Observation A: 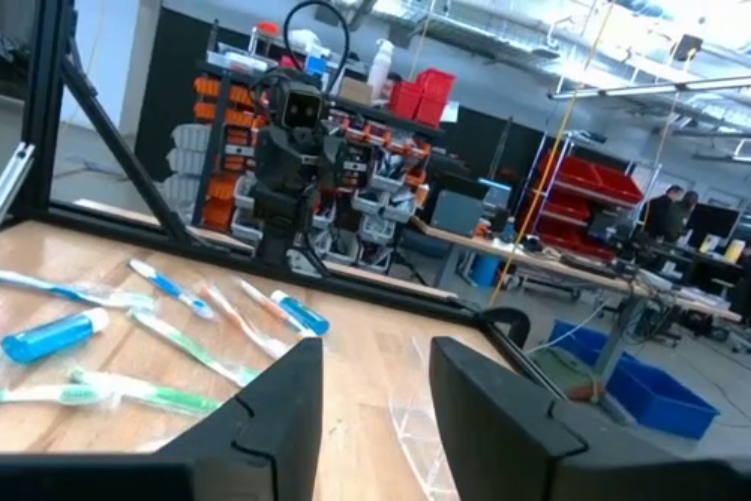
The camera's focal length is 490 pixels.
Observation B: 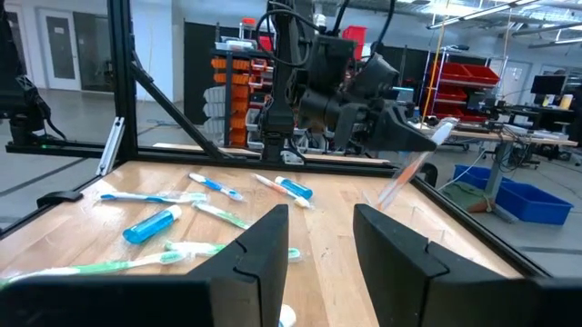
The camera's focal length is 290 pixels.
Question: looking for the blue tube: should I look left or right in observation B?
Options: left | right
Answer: left

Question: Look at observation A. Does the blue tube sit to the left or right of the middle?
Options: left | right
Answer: left

